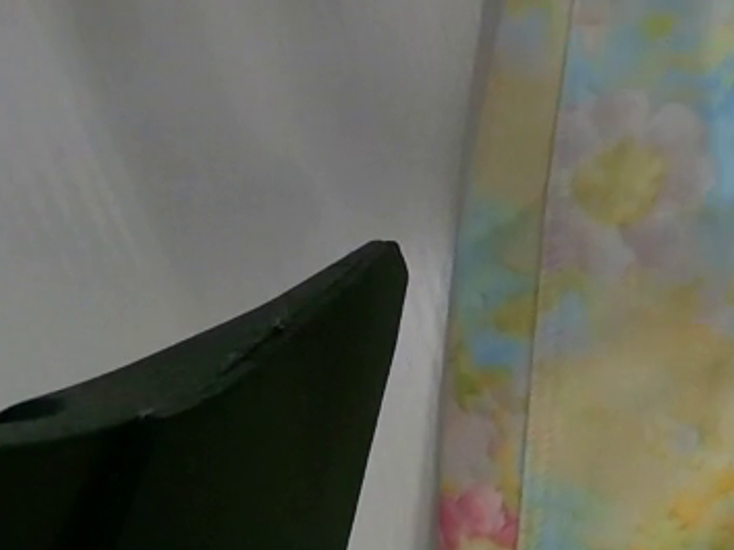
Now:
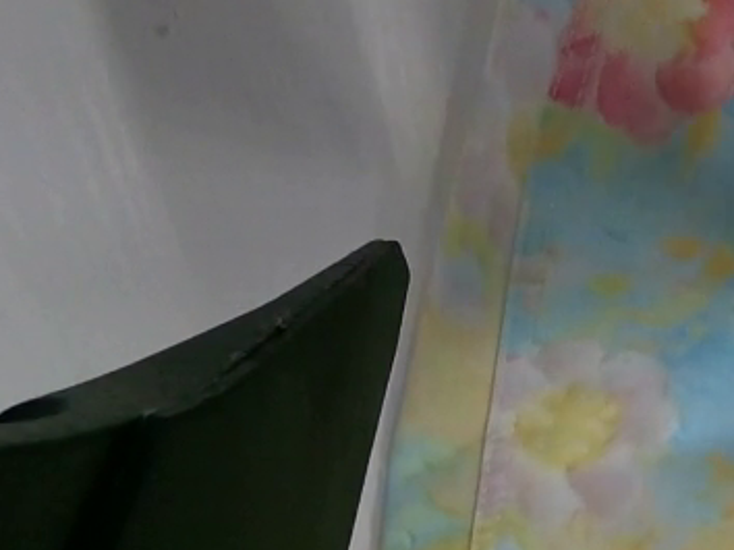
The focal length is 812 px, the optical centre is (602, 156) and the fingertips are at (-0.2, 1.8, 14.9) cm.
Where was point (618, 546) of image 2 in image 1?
[670, 293]
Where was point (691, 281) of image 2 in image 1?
[725, 19]
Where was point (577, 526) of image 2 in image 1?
[631, 277]
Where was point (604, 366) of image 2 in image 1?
[650, 121]
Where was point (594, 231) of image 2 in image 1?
out of view
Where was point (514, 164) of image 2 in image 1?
out of view
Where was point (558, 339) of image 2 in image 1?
[612, 87]
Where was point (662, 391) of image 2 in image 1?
[700, 146]
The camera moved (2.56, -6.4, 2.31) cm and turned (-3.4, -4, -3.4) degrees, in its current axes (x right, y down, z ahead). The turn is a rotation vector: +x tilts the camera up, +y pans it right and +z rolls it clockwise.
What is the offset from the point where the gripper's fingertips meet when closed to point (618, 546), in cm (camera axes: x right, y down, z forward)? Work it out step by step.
Same point in image 1: (670, 293)
Lens distortion: small
Without the rotation = (670, 293) rotated by (3.4, 4, 3.4) degrees = (720, 250)
Disparity in y = 250 - 546 = -296 px
Pixels from centre = 250 - 156 = 94 px
Depth = (focal length * move down - pixels from centre * move ahead) / disparity = (812 * (-6.4) - 94 * 2.31) / (-296) = (-5196.8 - 217.14) / (-296) = -5413.94 / (-296) = 18.3 cm
Right of the camera = (x - centre x) * depth / focal length = (618 - 602) * 18.3 / 812 = 0.4 cm
Down from the camera = (y - centre y) * depth / focal length = (546 - 156) * 18.3 / 812 = 8.8 cm
From the fingertips = (right, down, depth) - fingertips = (0.4, 8.8, 18.3) - (-0.2, 1.8, 14.9) = (0.6, 7.0, 3.4) cm
Would closing now pinch that exact spot? no
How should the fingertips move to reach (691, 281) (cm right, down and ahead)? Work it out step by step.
Same point in image 1: (725, 19)
Lens distortion: small
Without the rotation = (725, 19) rotated by (3.4, 4, 3.4) degrees = (795, -24)
Disparity in y = -24 - 281 = -305 px
Pixels from centre = -24 - 156 = -180 px
Depth = (focal length * move down - pixels from centre * move ahead) / disparity = (812 * (-6.4) - (-180) * 2.31) / (-305) = (-5196.8 - (-415.8)) / (-305) = -4781 / (-305) = 15.7 cm
Right of the camera = (x - centre x) * depth / focal length = (691 - 602) * 15.7 / 812 = 1.7 cm
Down from the camera = (y - centre y) * depth / focal length = (281 - 156) * 15.7 / 812 = 2.4 cm
From the fingertips = (right, down, depth) - fingertips = (1.7, 2.4, 15.7) - (-0.2, 1.8, 14.9) = (1.9, 0.6, 0.8) cm
Would closing now pinch that exact spot? maybe
